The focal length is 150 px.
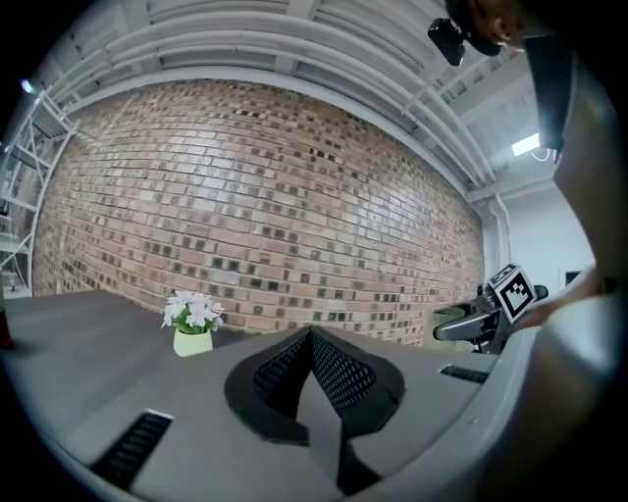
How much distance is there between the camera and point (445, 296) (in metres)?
1.064

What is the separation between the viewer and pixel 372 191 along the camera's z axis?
2.865ft

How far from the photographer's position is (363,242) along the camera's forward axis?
2.655 ft

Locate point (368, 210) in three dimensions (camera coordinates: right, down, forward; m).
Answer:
(0.333, -0.235, 0.845)

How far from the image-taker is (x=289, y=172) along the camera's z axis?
0.717m

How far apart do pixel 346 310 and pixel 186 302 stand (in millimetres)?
695

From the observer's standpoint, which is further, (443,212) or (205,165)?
(443,212)

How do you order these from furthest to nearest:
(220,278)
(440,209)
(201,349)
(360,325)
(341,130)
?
(440,209) → (341,130) → (360,325) → (220,278) → (201,349)

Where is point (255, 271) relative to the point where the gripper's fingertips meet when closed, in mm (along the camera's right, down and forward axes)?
(-261, 43, 514)

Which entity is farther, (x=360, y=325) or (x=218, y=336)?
(x=360, y=325)

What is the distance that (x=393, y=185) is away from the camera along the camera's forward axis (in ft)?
3.121

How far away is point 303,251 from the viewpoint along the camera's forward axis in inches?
27.56

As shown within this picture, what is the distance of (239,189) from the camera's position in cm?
63.2

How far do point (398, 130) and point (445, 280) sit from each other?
1506mm

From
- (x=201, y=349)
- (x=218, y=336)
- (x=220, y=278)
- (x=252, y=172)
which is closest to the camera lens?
(x=201, y=349)

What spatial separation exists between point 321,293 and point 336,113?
4.158ft

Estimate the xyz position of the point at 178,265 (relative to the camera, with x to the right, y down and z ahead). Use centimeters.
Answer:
(-59.4, 7.1, 51.6)

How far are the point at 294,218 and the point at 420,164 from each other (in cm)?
139.3

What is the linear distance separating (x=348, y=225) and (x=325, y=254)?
0.217 meters

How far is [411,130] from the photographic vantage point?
121.2cm

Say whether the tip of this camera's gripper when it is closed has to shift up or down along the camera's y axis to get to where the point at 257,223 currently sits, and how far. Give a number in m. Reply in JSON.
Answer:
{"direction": "up", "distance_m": 0.173}

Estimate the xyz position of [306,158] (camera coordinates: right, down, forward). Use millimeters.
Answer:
(-36, -512, 755)

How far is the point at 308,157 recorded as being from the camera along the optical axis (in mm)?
760

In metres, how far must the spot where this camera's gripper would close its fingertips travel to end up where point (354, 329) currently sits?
0.777

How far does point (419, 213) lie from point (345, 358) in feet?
4.313

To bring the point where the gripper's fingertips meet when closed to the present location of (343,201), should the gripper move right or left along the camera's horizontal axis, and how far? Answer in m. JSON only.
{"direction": "right", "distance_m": 0.164}
